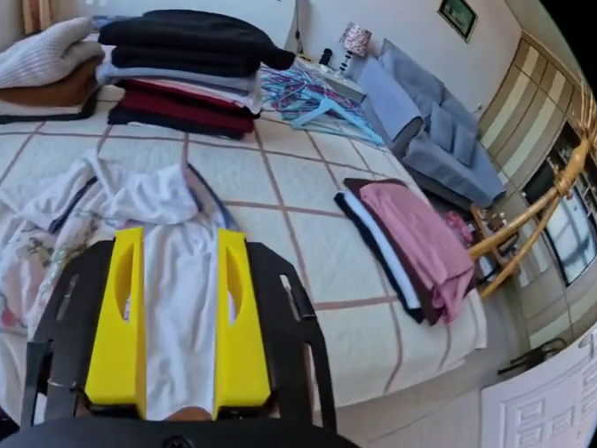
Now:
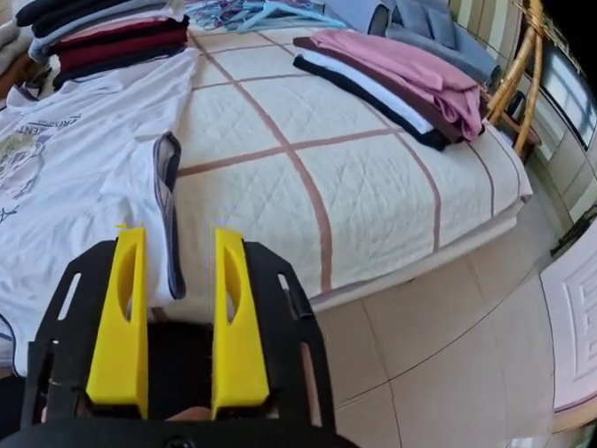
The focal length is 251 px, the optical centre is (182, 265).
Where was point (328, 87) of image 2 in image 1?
[354, 239]
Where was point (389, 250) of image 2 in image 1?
[350, 394]
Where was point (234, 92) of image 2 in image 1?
[280, 223]
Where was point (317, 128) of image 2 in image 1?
[335, 289]
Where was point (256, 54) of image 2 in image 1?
[305, 171]
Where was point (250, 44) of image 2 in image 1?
[301, 153]
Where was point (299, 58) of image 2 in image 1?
[341, 196]
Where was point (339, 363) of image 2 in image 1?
hidden
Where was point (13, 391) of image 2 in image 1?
hidden
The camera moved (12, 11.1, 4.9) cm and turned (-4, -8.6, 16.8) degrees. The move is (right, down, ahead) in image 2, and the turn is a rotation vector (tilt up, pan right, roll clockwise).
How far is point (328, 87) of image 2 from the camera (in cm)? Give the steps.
Match in image 1: (354, 239)
Lens distortion: too large to triangulate
Estimated depth ≈ 31.5 cm
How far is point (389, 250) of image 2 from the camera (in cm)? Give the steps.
Match in image 1: (350, 394)
Lens distortion: too large to triangulate
Estimated depth ≈ 23.4 cm
